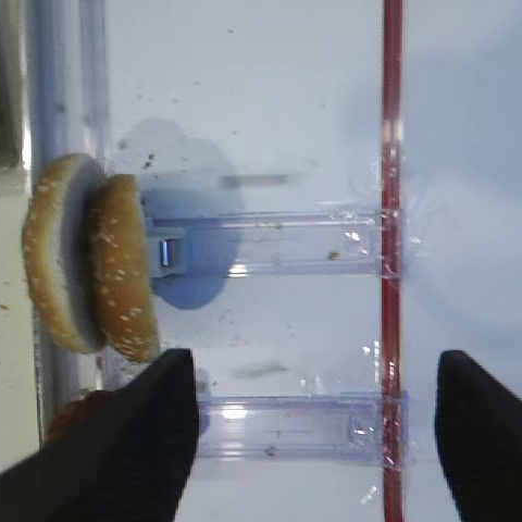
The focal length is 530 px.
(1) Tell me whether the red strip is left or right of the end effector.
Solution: right
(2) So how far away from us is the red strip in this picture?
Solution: 30.5 centimetres
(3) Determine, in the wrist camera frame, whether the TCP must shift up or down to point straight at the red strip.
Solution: down
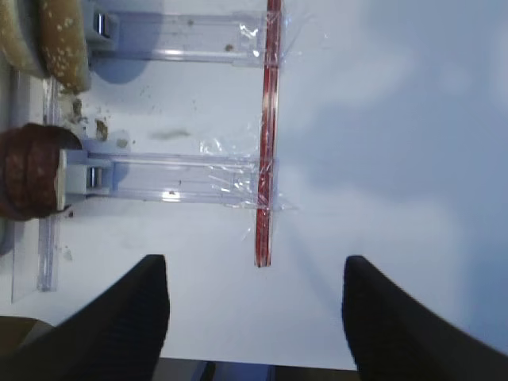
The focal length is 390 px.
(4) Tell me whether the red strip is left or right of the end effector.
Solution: right
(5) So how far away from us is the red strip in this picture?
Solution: 29.1 centimetres
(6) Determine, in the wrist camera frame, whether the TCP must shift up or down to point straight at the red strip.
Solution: up
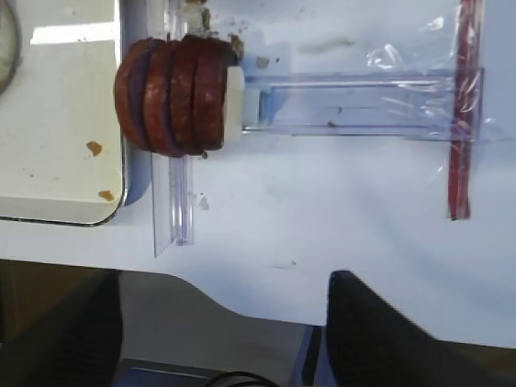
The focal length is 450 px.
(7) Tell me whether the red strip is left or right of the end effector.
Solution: right
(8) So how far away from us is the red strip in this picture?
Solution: 24.6 centimetres
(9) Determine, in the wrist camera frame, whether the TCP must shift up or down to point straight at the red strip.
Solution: up
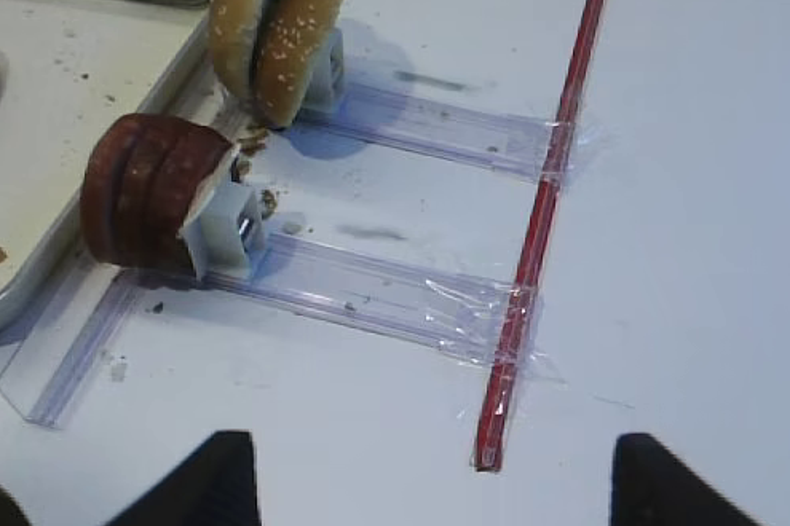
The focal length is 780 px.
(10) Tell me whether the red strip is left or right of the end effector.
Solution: right
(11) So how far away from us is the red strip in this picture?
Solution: 36.7 centimetres
